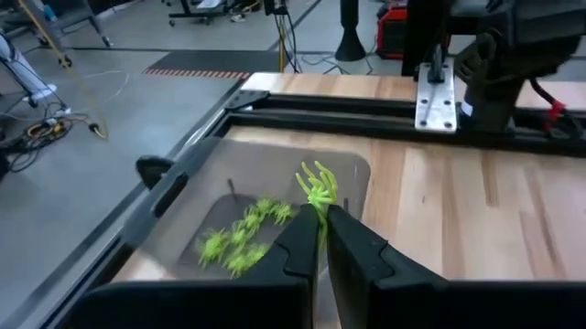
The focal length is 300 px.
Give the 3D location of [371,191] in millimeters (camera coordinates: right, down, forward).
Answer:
(89, 28, 348)

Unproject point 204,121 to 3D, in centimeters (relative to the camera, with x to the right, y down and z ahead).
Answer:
(-65.0, -33.0, 211.5)

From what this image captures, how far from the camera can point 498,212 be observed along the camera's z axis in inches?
11.93

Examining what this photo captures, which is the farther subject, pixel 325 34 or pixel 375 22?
pixel 325 34

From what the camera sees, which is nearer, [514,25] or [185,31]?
[514,25]

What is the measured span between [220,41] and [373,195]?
130.84 inches

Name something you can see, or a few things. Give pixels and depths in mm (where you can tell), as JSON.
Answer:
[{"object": "dark bin", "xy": [174, 196], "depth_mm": 303}, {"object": "lime-green Halloween decoration", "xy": [318, 185]}, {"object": "black frame rail", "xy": [385, 128], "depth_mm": 403}]

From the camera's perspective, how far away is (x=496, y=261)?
267mm

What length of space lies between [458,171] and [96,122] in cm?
264.6

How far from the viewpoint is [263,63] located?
2670mm

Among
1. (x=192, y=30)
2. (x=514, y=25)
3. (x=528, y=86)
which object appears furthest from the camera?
(x=192, y=30)

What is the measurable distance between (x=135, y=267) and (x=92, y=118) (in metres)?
2.561

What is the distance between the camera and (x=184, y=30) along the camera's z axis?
366.9cm

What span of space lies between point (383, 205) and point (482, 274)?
0.112 metres

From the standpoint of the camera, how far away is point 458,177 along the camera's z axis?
34.5 centimetres

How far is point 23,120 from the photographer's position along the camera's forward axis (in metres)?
2.440

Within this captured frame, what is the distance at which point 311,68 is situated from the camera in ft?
8.098

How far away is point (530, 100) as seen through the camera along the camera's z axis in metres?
0.411
